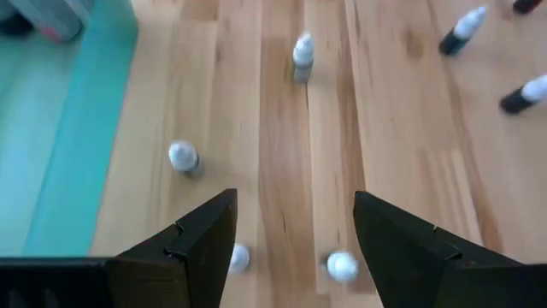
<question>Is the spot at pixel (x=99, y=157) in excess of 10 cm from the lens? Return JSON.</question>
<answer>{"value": true}</answer>
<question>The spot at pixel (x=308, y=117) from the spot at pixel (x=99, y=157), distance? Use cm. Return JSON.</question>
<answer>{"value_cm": 17.3}</answer>
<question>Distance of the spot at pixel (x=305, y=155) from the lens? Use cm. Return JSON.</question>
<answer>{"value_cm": 23.2}</answer>
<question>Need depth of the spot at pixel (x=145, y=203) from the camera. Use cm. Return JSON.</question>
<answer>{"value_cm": 21.5}</answer>
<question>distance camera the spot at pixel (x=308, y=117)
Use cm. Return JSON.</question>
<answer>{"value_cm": 24.4}</answer>
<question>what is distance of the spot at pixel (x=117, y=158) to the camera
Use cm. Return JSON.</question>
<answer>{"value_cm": 22.6}</answer>
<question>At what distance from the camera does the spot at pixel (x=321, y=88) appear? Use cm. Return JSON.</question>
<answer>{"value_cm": 25.4}</answer>
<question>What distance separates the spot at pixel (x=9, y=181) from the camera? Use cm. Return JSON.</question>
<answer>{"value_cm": 21.7}</answer>
